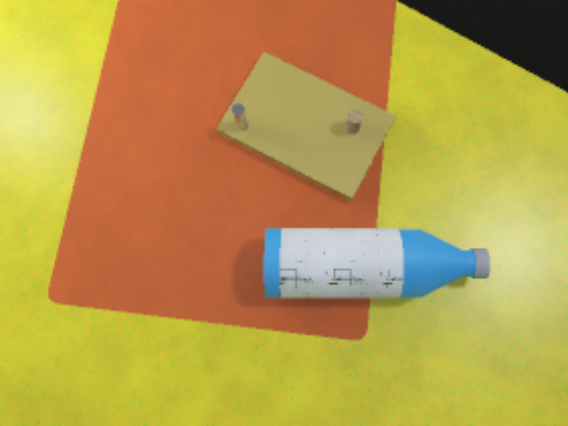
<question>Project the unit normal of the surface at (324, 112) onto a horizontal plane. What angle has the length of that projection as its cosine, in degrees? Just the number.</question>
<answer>90</answer>
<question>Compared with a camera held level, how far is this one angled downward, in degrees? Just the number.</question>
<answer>77</answer>
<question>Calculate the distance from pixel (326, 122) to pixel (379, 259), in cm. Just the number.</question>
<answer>17</answer>
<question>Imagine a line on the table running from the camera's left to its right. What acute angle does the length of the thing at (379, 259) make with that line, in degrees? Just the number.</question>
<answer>1</answer>
